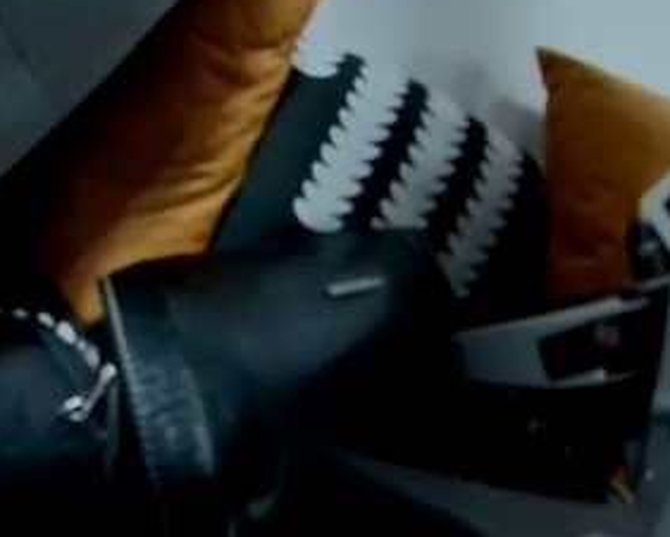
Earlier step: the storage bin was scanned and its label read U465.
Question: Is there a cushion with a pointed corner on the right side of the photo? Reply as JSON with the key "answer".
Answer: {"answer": "yes"}

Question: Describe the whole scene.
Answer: A shiny black item with a strap and metal details lies in front of several cushions. Two of the cushions are orange-brown, and between them is a dark one with pale scalloped stripes. Part of a grey and black device shows at the right, and the picture is dim and blurry.

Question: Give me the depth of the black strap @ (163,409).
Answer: 9.9 centimeters.

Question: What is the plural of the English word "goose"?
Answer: Geese

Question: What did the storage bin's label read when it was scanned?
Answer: The storage bin's label read U465.

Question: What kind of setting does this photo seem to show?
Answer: It looks like a dimly lit indoor seating area with cushions against a pale wall.

